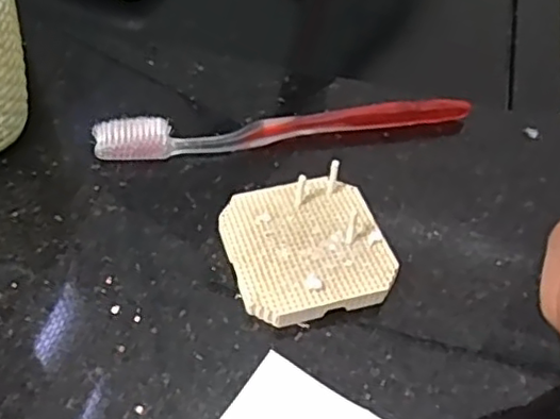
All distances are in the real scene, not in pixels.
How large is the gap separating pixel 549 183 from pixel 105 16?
30.2 centimetres

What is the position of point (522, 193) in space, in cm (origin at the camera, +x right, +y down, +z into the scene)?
(11.5, -0.7, 32.8)

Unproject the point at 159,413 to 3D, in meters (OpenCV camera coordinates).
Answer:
(-0.045, 0.076, 0.241)

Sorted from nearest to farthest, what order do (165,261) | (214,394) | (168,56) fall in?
(214,394), (165,261), (168,56)

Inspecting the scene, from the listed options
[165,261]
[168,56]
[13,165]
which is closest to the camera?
[165,261]

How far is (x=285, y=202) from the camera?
0.301 meters

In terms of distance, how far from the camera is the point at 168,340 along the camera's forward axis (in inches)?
10.30

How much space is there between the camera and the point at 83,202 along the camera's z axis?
0.998 ft

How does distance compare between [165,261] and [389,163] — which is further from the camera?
[389,163]

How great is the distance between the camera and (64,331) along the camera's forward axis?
0.852 feet

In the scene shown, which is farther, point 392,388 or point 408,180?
point 408,180

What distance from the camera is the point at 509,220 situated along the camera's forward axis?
0.315 metres

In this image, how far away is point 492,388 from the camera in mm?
257

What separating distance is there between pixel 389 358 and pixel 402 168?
106 mm

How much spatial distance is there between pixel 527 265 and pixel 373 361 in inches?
3.39

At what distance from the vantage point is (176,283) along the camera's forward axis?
28.0 cm

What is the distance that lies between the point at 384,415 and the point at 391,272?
0.061 m

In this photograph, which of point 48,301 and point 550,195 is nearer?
point 48,301

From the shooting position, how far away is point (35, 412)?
237mm

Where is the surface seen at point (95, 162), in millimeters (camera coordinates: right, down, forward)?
(-90, -23, 321)

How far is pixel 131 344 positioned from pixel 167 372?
0.78 inches

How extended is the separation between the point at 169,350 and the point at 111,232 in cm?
6.7

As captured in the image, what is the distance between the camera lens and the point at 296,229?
291 millimetres
